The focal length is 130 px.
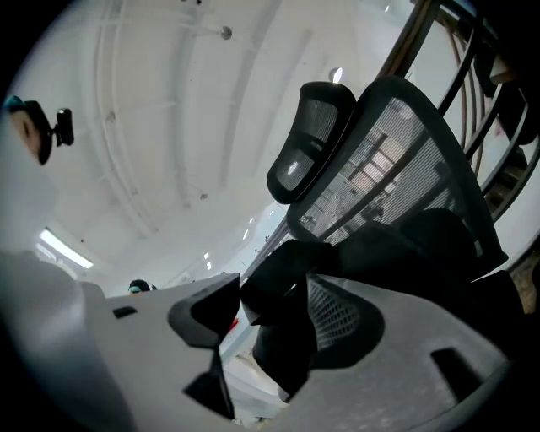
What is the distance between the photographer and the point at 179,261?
376.7 centimetres

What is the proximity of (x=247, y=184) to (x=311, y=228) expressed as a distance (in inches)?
171.13

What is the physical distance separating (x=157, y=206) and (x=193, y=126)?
6.492 feet

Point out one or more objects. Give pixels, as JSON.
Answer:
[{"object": "bag", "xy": [283, 333]}]

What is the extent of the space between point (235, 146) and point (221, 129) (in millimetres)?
693

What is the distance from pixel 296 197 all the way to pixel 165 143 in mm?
2853

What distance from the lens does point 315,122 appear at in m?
0.286

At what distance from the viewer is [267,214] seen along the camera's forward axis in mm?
6372

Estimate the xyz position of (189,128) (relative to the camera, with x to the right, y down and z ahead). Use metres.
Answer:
(-1.673, -1.739, 2.019)

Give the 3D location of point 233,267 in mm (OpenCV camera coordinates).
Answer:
(-1868, 2573, 5717)

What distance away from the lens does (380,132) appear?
205mm

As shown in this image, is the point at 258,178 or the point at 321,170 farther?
the point at 258,178

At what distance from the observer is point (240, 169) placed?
3925mm

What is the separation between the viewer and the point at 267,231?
6034 mm

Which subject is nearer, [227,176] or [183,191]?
[183,191]

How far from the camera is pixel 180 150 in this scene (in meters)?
2.167

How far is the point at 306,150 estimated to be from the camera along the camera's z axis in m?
0.346

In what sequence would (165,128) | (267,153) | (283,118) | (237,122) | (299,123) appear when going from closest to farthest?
1. (299,123)
2. (165,128)
3. (237,122)
4. (283,118)
5. (267,153)
